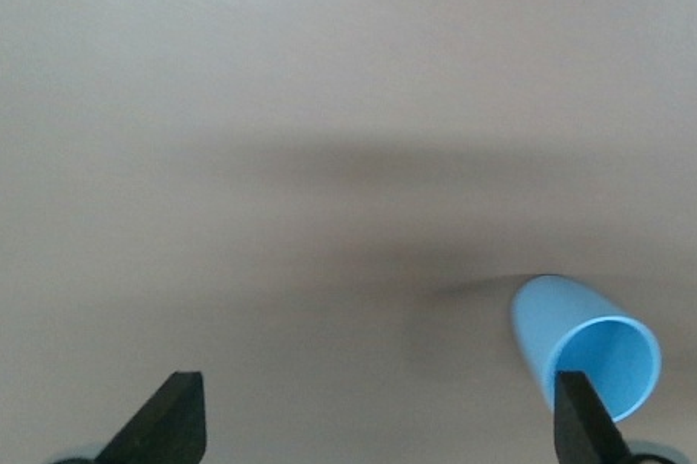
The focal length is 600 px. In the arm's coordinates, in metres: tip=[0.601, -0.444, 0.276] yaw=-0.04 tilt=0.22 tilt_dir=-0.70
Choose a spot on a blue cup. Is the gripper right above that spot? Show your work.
Blue cup: at (585, 354)
Spot straight below the gripper: (336, 164)
Error right in the picture ≈ 0.164 m
Error up in the picture ≈ -0.131 m
Picture right, in the arm's axes = (cos(yaw), sin(yaw)) = (cos(-0.04), sin(-0.04)) = (0.999, -0.040)
Picture up, in the arm's axes = (-sin(yaw), cos(yaw)) = (0.040, 0.999)
Move = error right × picture right + error up × picture up = 0.164 × (0.999, -0.040) + (-0.131) × (0.040, 0.999) = (0.159, -0.137) m
Goal = tip + move = (0.601, -0.444) + (0.159, -0.137) = (0.760, -0.581) m
Distance to move = √(0.159² + (-0.137)²) = 0.210 m
Lined up (within 0.02 m)? 0.210 ≥ 0.02, so no
